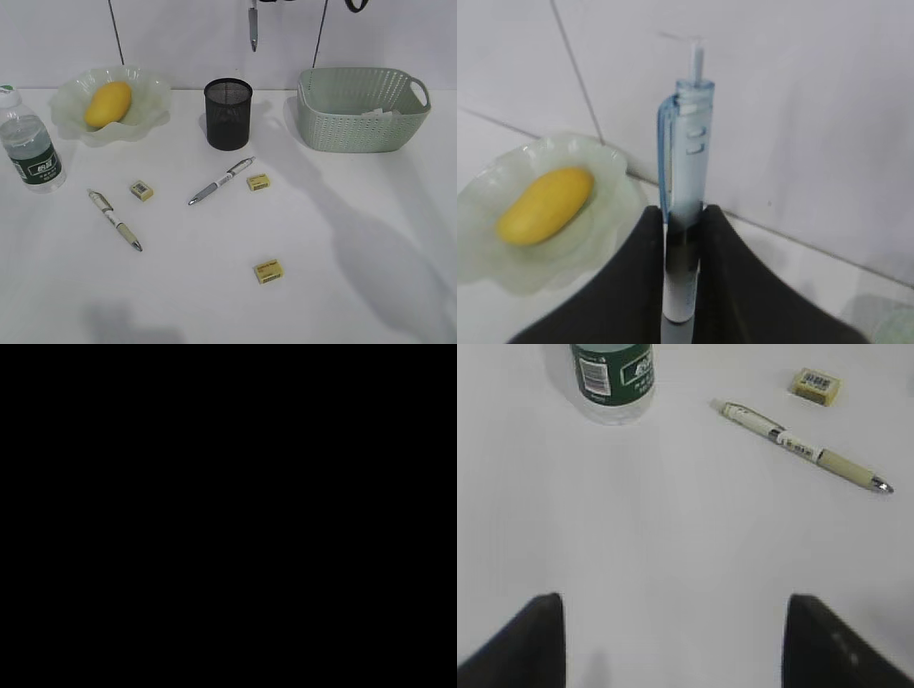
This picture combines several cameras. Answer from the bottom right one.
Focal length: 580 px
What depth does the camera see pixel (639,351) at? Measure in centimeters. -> about 39.6 centimeters
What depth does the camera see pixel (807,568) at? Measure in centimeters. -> about 38.3 centimeters
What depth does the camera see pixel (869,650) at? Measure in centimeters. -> about 9.7 centimeters
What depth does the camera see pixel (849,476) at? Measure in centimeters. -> about 41.8 centimeters
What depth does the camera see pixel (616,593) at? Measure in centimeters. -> about 37.4 centimeters
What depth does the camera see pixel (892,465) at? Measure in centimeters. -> about 42.7 centimeters
